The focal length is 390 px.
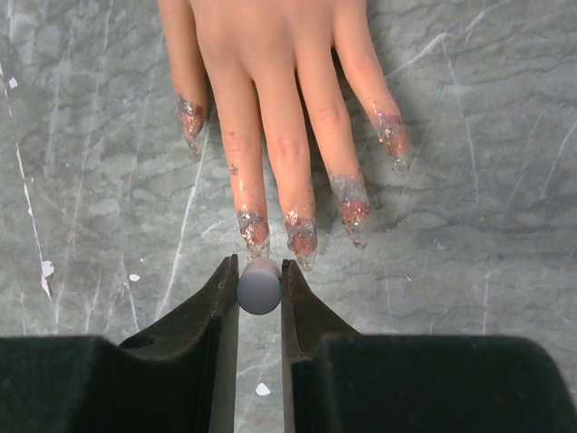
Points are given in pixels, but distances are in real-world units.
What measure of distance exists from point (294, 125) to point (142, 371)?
0.132m

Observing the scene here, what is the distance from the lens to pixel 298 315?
8.8 cm

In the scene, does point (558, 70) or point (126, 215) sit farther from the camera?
point (126, 215)

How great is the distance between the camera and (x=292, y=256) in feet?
0.671

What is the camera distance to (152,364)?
0.045 m

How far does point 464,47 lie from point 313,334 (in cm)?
13.3

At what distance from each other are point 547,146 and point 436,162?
40mm

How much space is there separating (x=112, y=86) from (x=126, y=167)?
45 millimetres

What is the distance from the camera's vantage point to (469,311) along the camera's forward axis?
0.595 feet

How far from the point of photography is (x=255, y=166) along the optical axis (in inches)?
6.78

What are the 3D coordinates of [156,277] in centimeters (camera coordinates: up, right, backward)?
(-3.8, -8.3, -24.2)

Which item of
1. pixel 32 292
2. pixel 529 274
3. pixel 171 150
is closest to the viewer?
pixel 529 274

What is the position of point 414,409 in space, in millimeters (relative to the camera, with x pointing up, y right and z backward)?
(-15, 10, -30)

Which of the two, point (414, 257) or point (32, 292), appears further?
point (32, 292)

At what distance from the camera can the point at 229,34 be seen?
0.150 meters

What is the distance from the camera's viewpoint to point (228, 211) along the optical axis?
210 millimetres

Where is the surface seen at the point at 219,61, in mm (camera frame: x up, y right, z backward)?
(63, -28, -158)

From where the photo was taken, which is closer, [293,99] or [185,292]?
[293,99]

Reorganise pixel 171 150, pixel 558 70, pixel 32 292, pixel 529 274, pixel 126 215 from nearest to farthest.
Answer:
1. pixel 558 70
2. pixel 529 274
3. pixel 171 150
4. pixel 126 215
5. pixel 32 292

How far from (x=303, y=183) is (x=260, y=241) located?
33 mm

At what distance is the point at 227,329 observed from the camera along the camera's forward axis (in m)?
0.102

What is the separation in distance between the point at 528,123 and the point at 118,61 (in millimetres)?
197

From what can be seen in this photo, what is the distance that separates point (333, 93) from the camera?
0.157 meters
